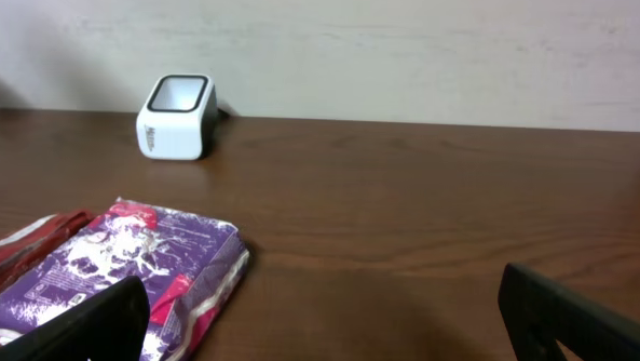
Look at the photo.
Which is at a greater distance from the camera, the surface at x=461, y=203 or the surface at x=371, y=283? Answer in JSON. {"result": "surface at x=461, y=203"}
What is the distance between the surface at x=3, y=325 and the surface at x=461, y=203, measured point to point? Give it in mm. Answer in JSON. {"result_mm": 421}
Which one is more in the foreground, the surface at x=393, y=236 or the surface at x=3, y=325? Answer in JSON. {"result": "surface at x=3, y=325"}
